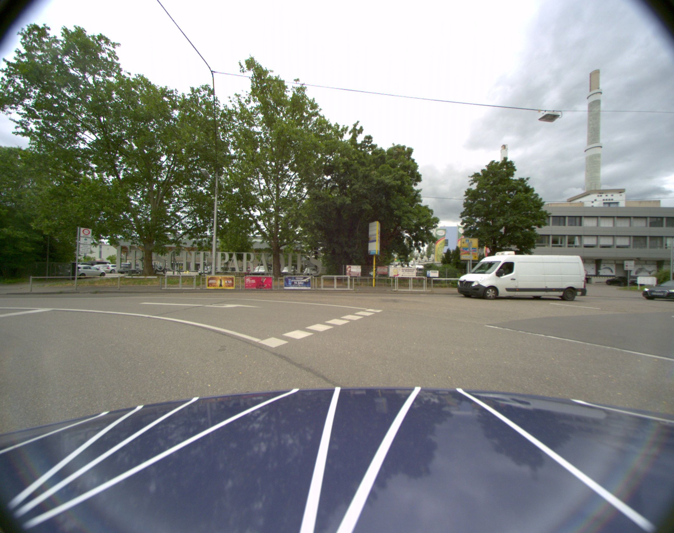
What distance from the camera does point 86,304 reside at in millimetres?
10003

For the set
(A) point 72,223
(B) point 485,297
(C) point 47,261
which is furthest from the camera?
(C) point 47,261

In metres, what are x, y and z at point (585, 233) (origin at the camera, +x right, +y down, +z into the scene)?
(40.31, -5.82, 38.66)

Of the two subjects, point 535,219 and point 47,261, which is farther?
point 47,261

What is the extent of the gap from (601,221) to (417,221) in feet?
136

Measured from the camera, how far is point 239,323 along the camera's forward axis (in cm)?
676

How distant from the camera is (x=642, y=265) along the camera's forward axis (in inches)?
1615

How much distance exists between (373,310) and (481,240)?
54.5 feet

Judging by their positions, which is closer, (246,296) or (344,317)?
(344,317)

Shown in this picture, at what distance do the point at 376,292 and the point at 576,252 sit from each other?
140 ft

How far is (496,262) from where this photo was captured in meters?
13.2

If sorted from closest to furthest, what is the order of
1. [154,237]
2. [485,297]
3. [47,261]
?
[485,297] → [154,237] → [47,261]

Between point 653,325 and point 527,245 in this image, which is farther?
point 527,245

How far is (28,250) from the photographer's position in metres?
21.6

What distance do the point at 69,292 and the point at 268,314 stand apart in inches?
663

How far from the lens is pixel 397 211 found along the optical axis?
17.9 metres

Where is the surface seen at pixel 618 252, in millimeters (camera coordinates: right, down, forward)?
(45284, -2694, 38298)

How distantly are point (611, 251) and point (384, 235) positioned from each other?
44.0 metres

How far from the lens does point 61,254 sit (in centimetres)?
2941

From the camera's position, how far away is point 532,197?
19147 mm

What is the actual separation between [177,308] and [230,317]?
3.09 m

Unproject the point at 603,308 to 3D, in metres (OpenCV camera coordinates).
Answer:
(11.72, 1.75, 10.46)

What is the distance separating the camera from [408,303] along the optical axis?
35.1 ft
